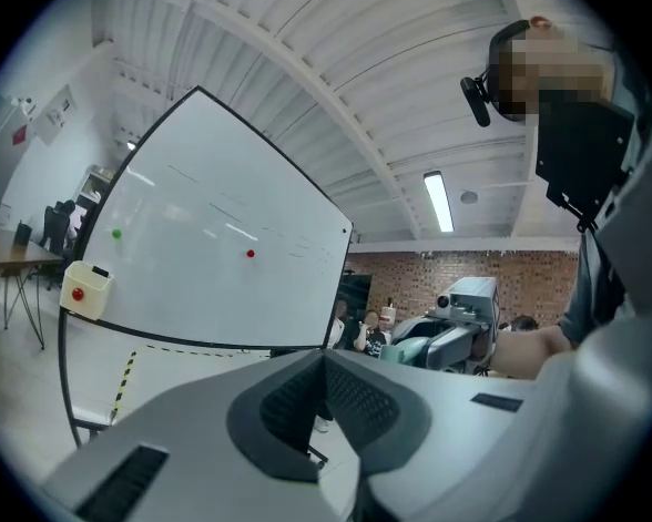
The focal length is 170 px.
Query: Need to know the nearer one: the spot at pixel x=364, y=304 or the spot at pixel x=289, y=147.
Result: spot at pixel x=289, y=147
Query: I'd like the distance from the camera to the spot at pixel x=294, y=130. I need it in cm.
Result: 199
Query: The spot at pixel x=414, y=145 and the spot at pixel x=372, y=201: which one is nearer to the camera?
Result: spot at pixel x=414, y=145
